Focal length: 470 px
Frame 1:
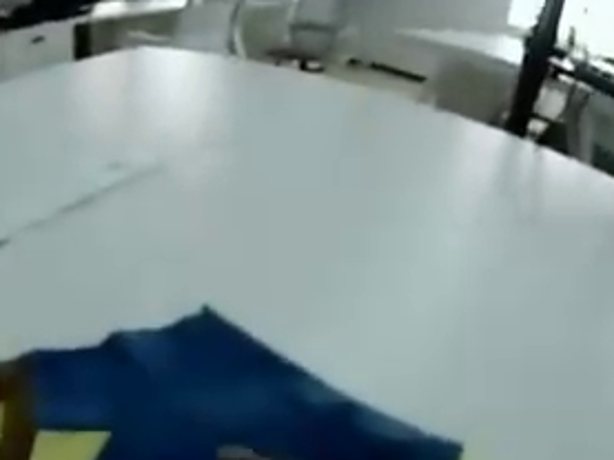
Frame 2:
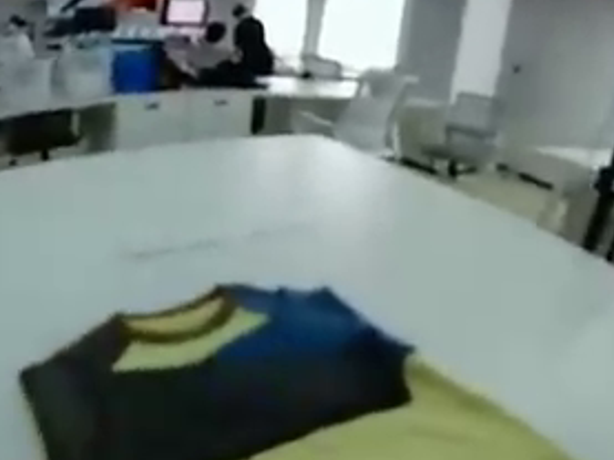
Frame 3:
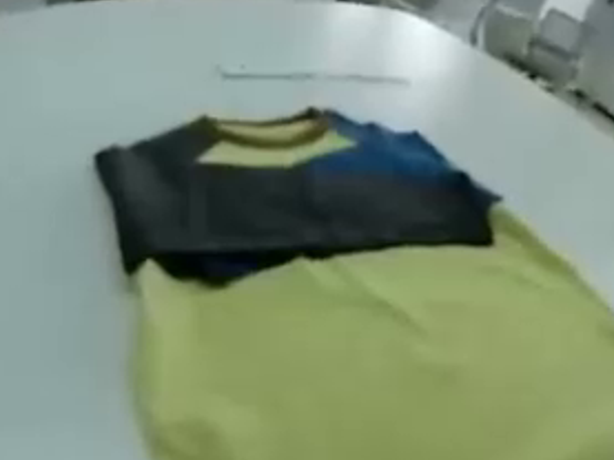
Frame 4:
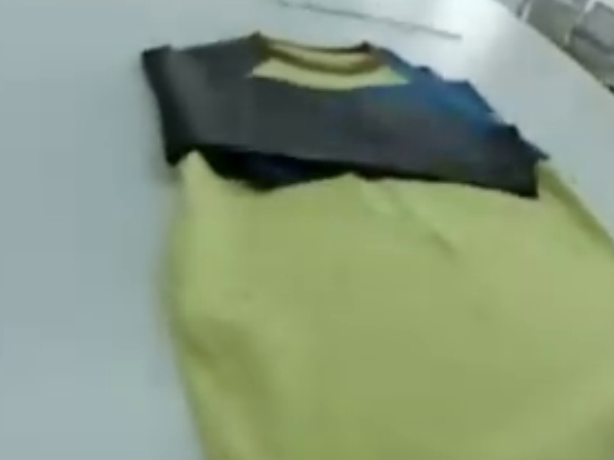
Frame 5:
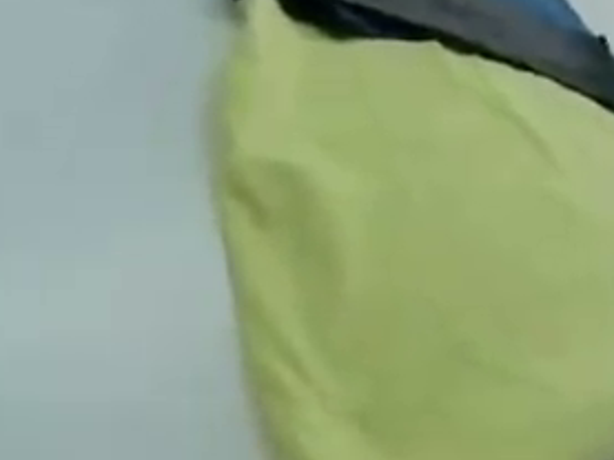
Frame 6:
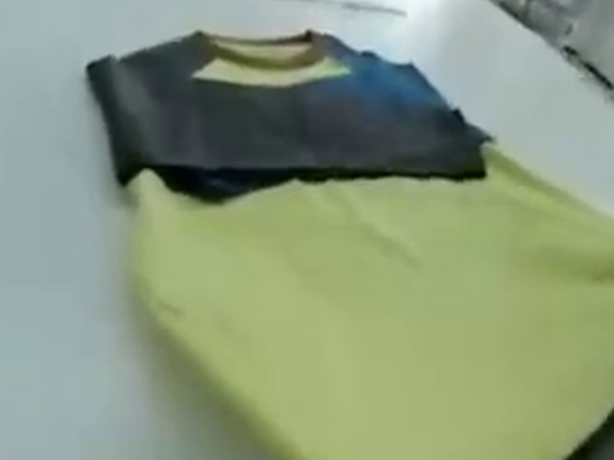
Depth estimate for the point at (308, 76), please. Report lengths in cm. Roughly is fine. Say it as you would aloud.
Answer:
Forty-two centimetres.
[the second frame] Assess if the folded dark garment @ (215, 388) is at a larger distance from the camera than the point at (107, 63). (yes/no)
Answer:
No.
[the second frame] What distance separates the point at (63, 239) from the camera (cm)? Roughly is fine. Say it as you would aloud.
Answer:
Sixty-one centimetres.
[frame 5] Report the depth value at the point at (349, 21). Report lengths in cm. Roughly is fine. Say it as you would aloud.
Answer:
Twenty-three centimetres.
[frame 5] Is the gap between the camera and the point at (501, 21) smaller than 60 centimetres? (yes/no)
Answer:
Yes.
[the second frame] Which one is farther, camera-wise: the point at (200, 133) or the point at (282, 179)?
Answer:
The point at (200, 133).
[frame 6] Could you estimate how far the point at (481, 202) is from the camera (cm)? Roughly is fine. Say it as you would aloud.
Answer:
Thirty-five centimetres.
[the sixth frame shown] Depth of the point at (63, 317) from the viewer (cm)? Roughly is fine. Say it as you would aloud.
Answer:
Twenty-one centimetres.
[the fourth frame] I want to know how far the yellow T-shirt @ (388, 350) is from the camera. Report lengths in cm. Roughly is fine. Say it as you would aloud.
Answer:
Twenty-one centimetres.
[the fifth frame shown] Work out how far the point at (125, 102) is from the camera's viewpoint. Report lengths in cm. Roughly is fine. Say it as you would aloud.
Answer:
Seventeen centimetres.
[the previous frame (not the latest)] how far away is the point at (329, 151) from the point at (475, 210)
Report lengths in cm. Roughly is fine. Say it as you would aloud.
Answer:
Six centimetres.
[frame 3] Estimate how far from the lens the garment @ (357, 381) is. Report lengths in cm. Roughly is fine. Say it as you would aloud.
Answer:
Twenty-four centimetres.
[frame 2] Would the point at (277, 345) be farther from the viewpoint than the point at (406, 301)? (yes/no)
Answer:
No.
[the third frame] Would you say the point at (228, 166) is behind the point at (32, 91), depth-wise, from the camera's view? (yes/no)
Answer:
No.
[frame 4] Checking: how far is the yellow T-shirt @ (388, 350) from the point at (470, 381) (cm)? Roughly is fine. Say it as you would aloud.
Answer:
Four centimetres.
